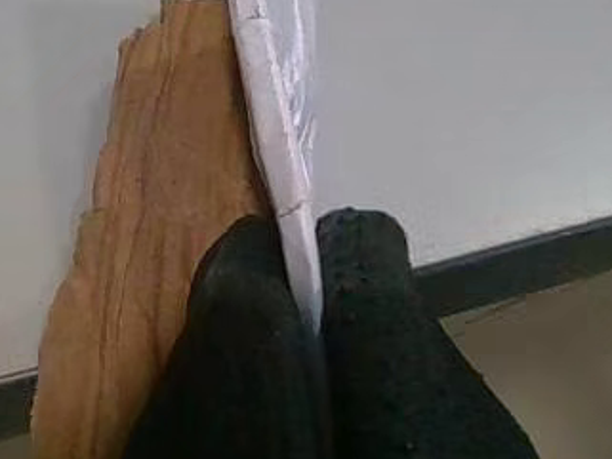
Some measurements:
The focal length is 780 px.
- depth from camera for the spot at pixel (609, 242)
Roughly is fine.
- Maybe 5 inches.
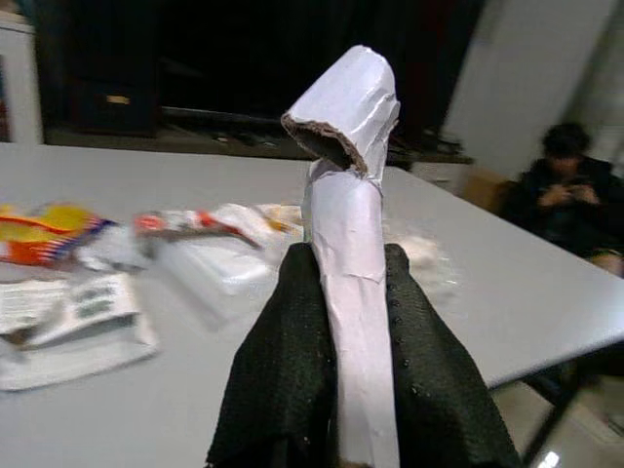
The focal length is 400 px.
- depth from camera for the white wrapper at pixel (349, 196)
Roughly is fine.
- Maybe 3 inches.
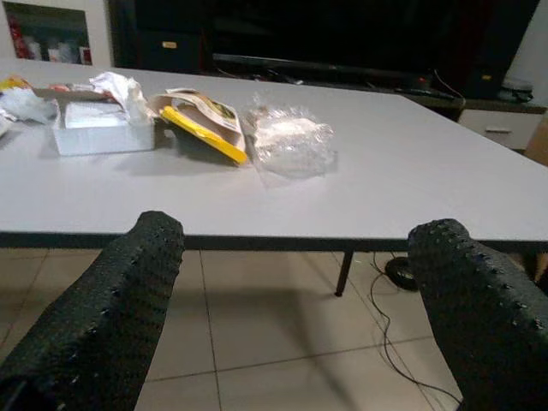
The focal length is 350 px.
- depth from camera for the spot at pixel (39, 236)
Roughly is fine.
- Maybe 11 inches.
